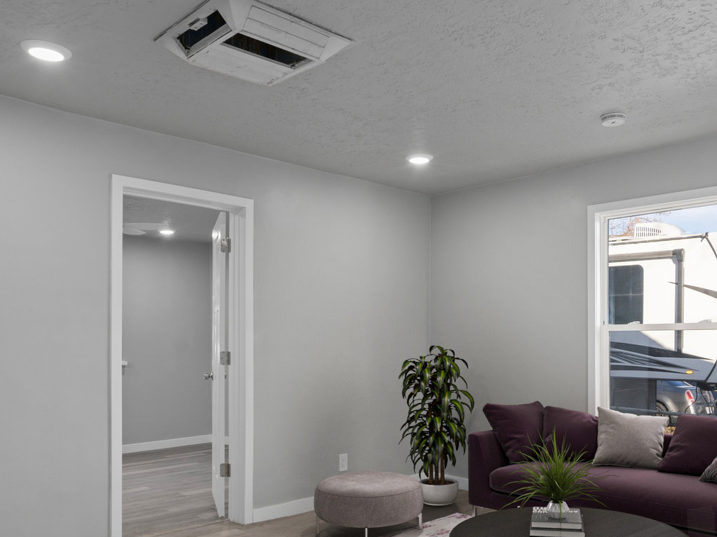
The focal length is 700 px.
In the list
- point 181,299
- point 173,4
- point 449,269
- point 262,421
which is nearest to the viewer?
point 173,4

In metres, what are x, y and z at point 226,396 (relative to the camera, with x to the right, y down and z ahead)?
(-0.93, 0.93, 5.09)

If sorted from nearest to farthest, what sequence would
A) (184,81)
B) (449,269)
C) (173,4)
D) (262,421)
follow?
(173,4)
(184,81)
(262,421)
(449,269)

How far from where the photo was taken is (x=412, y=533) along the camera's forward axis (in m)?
4.43

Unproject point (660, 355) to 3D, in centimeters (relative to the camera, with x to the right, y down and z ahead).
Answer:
(208, 60, 462)

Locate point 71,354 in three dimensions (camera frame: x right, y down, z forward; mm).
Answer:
(-1604, 502, 4117)

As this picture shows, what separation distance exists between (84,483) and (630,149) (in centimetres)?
405

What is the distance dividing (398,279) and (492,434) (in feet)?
5.72

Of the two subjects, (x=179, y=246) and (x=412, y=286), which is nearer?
(x=412, y=286)

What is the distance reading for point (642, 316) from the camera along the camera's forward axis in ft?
15.6

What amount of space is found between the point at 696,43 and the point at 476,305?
3026 millimetres

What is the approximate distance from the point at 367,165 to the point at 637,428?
105 inches

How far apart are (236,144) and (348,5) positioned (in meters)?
2.14

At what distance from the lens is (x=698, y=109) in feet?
12.8

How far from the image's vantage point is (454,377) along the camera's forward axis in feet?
18.3

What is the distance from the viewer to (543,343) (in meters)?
5.24

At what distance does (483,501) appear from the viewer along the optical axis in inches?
179

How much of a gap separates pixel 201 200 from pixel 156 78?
1.23 metres

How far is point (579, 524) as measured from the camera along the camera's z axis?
3001mm

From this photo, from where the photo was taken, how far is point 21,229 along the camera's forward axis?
158 inches

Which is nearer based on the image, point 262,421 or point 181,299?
point 262,421

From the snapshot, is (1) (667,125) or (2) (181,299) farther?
(2) (181,299)

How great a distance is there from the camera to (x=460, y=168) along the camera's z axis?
5.35m
